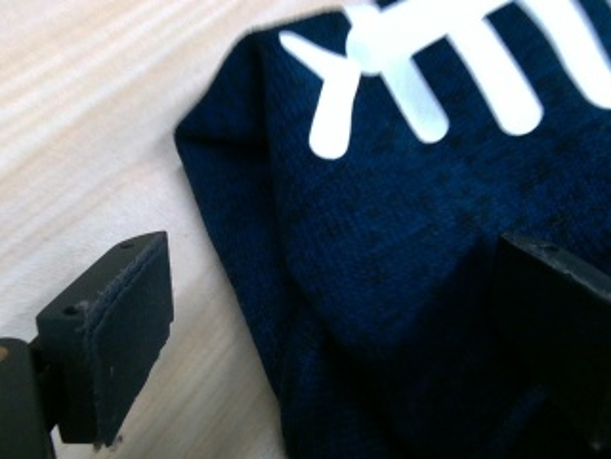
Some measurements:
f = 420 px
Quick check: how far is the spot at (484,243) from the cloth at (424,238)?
1.7 centimetres.
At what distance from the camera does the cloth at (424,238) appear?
9.8 centimetres.
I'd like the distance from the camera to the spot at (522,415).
8.7 centimetres.
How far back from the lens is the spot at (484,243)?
10.3 centimetres.
